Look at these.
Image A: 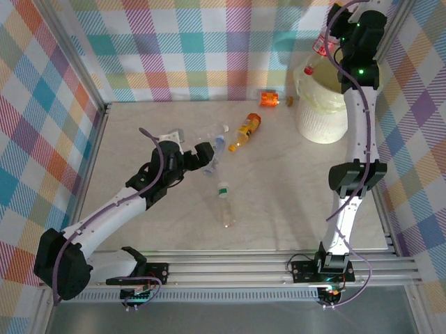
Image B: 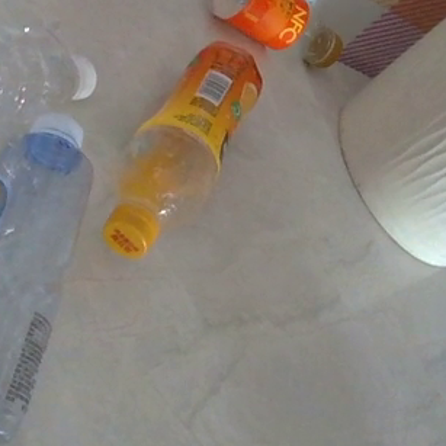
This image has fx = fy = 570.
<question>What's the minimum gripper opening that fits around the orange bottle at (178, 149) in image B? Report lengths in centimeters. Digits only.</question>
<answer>6.3</answer>
